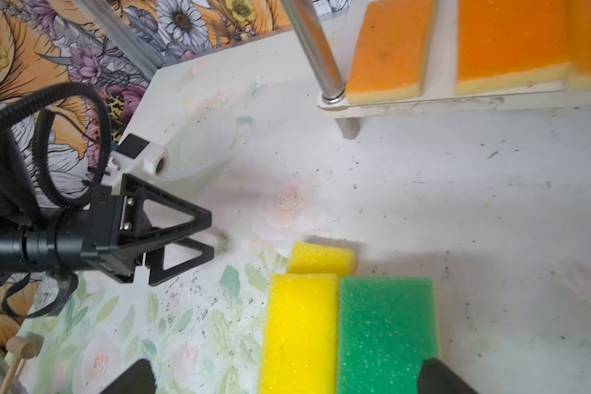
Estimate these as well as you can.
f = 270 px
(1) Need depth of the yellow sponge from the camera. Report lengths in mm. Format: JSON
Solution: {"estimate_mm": 239}
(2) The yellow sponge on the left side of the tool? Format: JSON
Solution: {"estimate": false}
